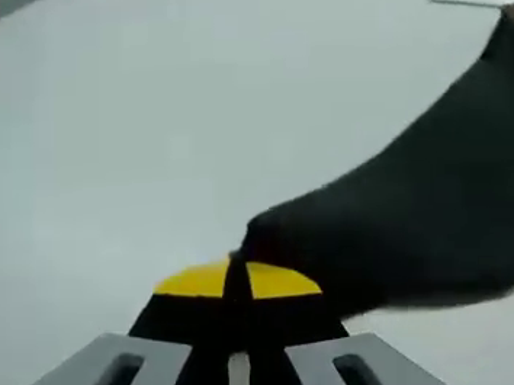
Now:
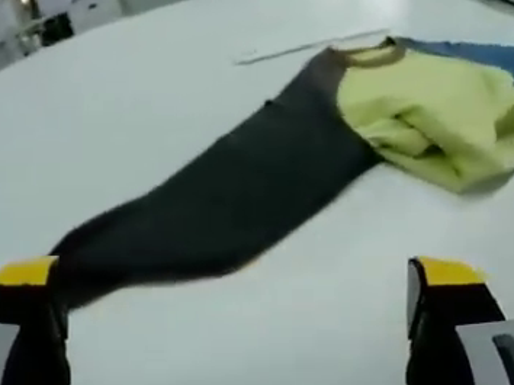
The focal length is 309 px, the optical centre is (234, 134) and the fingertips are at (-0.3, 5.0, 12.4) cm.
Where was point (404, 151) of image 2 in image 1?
out of view
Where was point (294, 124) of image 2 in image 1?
out of view
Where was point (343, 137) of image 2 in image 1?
out of view
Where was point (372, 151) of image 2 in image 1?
out of view
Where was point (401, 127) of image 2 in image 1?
out of view
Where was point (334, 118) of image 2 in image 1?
out of view
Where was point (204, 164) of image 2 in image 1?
[442, 119]
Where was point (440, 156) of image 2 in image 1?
out of view
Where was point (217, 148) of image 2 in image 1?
[451, 100]
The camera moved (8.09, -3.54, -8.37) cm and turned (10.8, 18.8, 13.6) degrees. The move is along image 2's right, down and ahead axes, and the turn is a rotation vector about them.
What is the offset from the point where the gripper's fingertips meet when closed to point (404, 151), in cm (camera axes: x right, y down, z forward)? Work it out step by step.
Same point in image 1: out of view, so can't triangulate
Depth: about 23.7 cm
Right of the camera: about 14.6 cm
Down from the camera: about 1.5 cm
From the fingertips = (right, down, depth) - fingertips = (14.6, 1.5, 23.7) - (-0.3, 5.0, 12.4) = (14.9, -3.5, 11.3) cm
Would the fingertips close on that exact spot? no
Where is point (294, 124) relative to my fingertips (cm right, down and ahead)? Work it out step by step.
Same point in image 1: out of view, so can't triangulate
Depth: about 30.9 cm
Right of the camera = (x - centre x) * depth / focal length = (294 - 234) * 30.9 / 309 = 6.0 cm
Down from the camera = (y - centre y) * depth / focal length = (124 - 134) * 30.9 / 309 = -1.0 cm
From the fingertips = (right, down, depth) - fingertips = (6.0, -1.0, 30.9) - (-0.3, 5.0, 12.4) = (6.3, -6.0, 18.5) cm
Would the fingertips close on that exact spot? no
